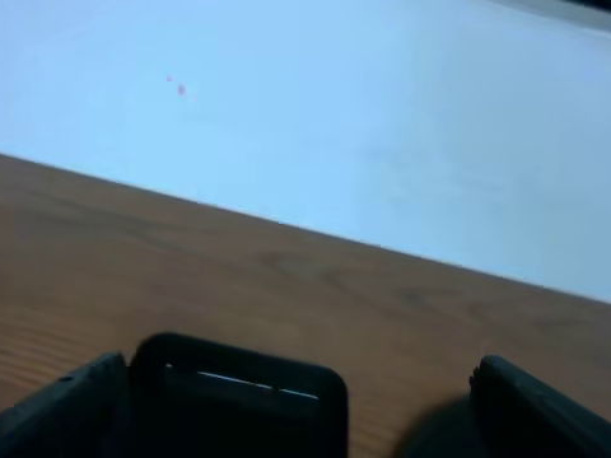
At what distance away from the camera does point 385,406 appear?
41.6cm

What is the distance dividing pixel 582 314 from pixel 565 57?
15.90 inches

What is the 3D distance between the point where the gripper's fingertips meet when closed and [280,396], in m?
0.321

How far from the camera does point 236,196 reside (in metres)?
0.600

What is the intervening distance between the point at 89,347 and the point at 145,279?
4.03 inches

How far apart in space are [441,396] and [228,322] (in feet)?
0.798

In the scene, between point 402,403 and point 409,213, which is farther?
point 409,213

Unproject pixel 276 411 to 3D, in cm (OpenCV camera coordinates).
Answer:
(-2.6, 16.7, 37.7)

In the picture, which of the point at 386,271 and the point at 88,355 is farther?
the point at 386,271

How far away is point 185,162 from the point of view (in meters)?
0.572

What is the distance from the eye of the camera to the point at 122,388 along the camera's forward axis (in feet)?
0.302

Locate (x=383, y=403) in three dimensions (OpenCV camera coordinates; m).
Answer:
(0.079, 0.177, 0.417)

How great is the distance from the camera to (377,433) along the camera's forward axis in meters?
0.389

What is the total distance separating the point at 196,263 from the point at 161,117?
0.198 m

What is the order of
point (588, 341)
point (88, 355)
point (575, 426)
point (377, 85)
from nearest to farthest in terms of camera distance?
1. point (575, 426)
2. point (88, 355)
3. point (377, 85)
4. point (588, 341)

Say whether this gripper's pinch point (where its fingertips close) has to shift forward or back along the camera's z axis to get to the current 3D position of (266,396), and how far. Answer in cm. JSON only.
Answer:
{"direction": "forward", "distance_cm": 29.2}

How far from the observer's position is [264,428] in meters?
0.362

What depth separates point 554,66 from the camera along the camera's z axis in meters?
0.484

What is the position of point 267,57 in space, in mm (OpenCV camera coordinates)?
(-45, -203, 490)

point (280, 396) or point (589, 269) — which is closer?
point (280, 396)

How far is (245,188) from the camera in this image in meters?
0.591

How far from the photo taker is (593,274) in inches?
25.89

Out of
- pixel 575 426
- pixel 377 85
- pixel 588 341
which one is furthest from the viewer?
pixel 588 341

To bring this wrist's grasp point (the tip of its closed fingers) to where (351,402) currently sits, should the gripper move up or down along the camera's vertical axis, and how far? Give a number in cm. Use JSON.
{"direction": "down", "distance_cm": 13.8}

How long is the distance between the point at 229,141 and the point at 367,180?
0.637 feet

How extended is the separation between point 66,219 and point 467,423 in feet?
1.699

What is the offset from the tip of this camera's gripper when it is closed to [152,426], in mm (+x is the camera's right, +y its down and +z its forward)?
(-125, 129, 242)
